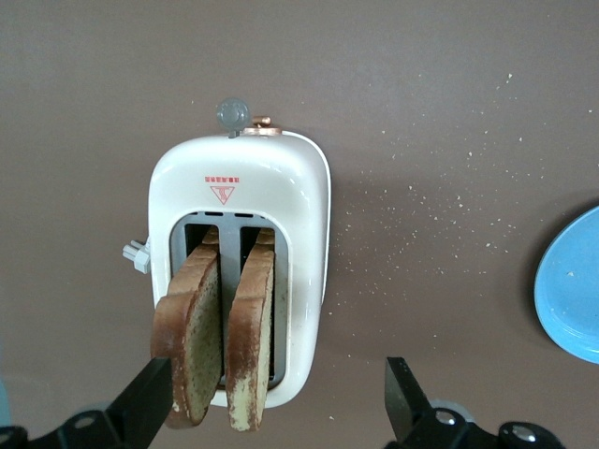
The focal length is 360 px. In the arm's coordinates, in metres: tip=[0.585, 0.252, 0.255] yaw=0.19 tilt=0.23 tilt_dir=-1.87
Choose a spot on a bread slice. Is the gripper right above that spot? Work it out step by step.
Bread slice: at (248, 340)
Where the gripper would land: (303, 273)
Offset right in the picture ≈ -0.023 m
Offset up in the picture ≈ -0.010 m
Picture right, in the arm's axes = (cos(yaw), sin(yaw)) = (cos(0.19), sin(0.19)) = (0.982, 0.189)
Picture up, in the arm's axes = (-sin(yaw), cos(yaw)) = (-0.189, 0.982)
Move = offset right * picture right + offset up * picture up = -0.023 * (0.982, 0.189) + (-0.010) * (-0.189, 0.982) = (-0.021, -0.014) m
New position = tip + move = (0.585, 0.252) + (-0.021, -0.014) = (0.564, 0.238) m
Distance to move = sqrt((-0.021)^2 + (-0.014)^2) = 0.025 m
Lined up (within 0.02 m)? 0.025 >= 0.02, so no
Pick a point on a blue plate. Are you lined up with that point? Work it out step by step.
Blue plate: at (566, 284)
Where the gripper would land: (303, 273)
Offset right in the picture ≈ 0.278 m
Offset up in the picture ≈ -0.076 m
Picture right, in the arm's axes = (cos(yaw), sin(yaw)) = (cos(0.19), sin(0.19)) = (0.982, 0.189)
Picture up, in the arm's axes = (-sin(yaw), cos(yaw)) = (-0.189, 0.982)
Move = offset right * picture right + offset up * picture up = 0.278 * (0.982, 0.189) + (-0.076) * (-0.189, 0.982) = (0.287, -0.022) m
New position = tip + move = (0.585, 0.252) + (0.287, -0.022) = (0.872, 0.230) m
Distance to move = sqrt(0.287^2 + (-0.022)^2) = 0.288 m
Lined up (within 0.02 m)? 0.288 >= 0.02, so no
